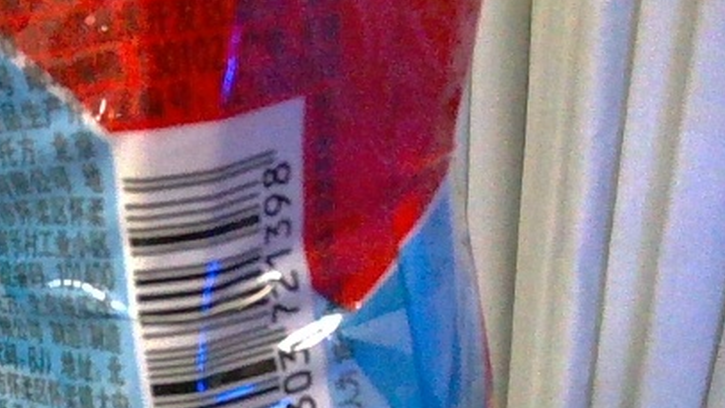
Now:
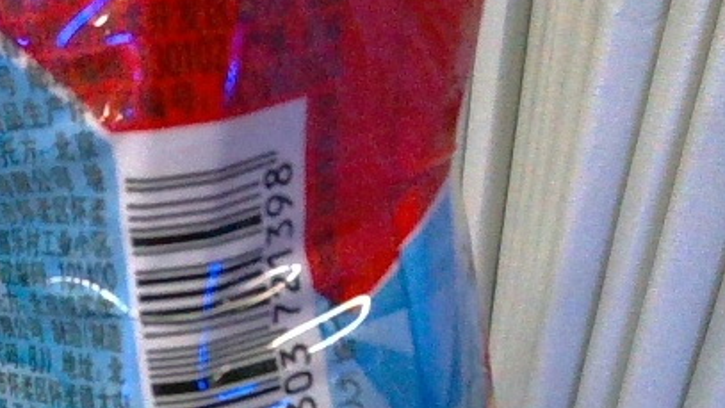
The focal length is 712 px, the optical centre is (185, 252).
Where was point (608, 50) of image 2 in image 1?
[597, 40]
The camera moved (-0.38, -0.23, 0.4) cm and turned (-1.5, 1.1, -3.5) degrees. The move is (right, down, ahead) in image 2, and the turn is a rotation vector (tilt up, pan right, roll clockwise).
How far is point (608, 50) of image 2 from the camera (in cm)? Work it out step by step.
Match in image 1: (597, 40)
Lens distortion: small
Corrected for the turn = (597, 40) rotated by (1.5, -1.1, 3.5) degrees = (595, 47)
Parallax in x = 595 - 608 = -13 px
Pixels from centre = 595 - 185 = 410 px
Depth = (focal length × move right - pixels from centre × move ahead) / parallax = (712 × (-0.38) - 410 × 0.4) / (-13) = (-270.56 - 164) / (-13) = -434.56 / (-13) = 33.4 cm
